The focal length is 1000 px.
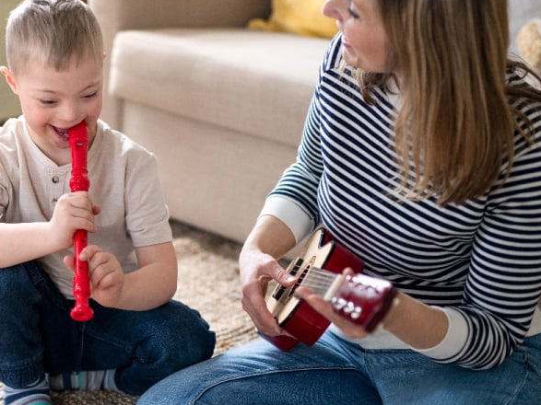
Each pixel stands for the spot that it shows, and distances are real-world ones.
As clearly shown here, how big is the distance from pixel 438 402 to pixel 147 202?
1.55ft

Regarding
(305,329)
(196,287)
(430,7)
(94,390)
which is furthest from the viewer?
(196,287)

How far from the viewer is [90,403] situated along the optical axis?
4.92 feet

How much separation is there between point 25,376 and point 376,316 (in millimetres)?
616

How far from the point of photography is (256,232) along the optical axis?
1.35m

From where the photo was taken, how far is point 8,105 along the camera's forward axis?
289 centimetres

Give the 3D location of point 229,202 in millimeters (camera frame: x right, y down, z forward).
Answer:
(-84, 1, 2069)

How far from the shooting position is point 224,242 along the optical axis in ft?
7.05

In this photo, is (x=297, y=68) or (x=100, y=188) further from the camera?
(x=297, y=68)

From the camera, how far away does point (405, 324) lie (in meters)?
1.11

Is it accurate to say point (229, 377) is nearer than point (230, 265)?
Yes

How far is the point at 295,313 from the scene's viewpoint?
1255 mm

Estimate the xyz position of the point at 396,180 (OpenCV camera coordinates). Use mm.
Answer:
(156, -27, 1251)

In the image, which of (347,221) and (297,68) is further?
(297,68)

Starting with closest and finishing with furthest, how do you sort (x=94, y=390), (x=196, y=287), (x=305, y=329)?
(x=305, y=329), (x=94, y=390), (x=196, y=287)

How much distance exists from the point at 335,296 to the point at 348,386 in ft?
1.05

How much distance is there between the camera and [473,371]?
1.22 meters

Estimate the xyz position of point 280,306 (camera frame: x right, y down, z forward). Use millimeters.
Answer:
(13, 135, 1299)

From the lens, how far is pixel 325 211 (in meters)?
1.35

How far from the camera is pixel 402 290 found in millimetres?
1294

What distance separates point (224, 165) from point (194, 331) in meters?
0.67

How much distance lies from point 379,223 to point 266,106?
2.28 feet

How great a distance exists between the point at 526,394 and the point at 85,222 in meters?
0.57
